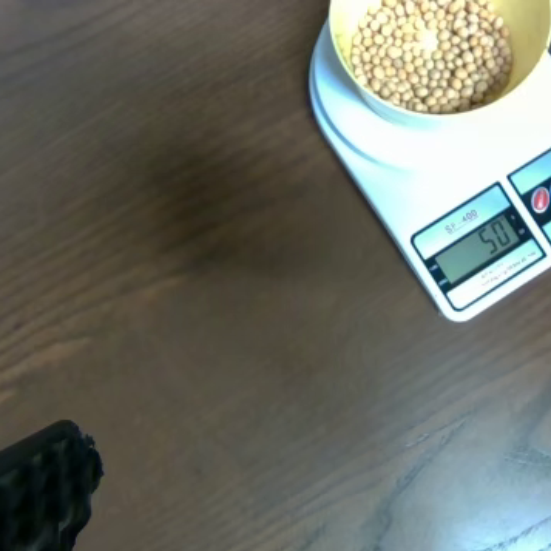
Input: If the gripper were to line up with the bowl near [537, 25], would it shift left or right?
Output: Right.
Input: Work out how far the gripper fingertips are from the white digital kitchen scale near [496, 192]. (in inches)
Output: 10.0 in, roughly.
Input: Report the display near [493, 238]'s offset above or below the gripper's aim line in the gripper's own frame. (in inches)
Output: Move the gripper 1.7 in down.
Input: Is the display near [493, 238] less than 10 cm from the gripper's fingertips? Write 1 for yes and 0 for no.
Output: 0
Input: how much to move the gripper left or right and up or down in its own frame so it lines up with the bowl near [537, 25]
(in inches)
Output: Move 4.4 in right and 3.0 in up.
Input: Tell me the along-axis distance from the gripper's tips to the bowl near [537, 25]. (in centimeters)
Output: The bowl near [537, 25] is 23.8 cm ahead.
